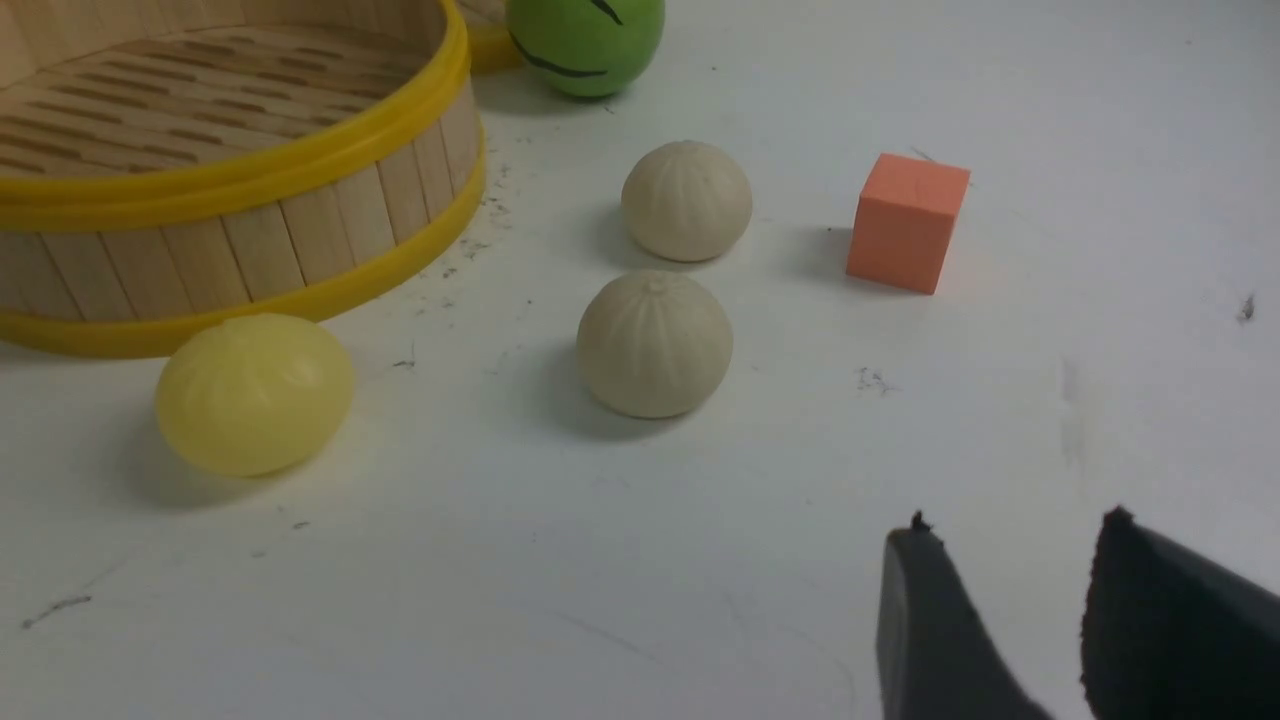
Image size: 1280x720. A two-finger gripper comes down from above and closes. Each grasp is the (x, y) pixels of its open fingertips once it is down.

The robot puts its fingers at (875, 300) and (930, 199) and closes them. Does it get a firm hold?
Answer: Yes

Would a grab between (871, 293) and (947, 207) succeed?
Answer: Yes

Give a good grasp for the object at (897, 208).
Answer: [[831, 228], [979, 263]]

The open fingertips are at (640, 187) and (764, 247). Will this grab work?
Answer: Yes

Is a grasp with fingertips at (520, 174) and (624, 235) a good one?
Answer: No

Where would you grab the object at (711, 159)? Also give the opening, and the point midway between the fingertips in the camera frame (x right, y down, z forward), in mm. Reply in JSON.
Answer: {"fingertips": [[609, 232], [762, 218]], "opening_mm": 61, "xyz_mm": [11, -60, 358]}

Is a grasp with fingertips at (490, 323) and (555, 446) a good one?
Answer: No

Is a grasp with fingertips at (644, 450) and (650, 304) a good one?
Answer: Yes

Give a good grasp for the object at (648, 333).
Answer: [[545, 333], [775, 399]]

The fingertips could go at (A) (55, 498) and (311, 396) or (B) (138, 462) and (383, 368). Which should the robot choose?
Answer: B

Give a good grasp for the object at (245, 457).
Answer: [[143, 475], [381, 367]]

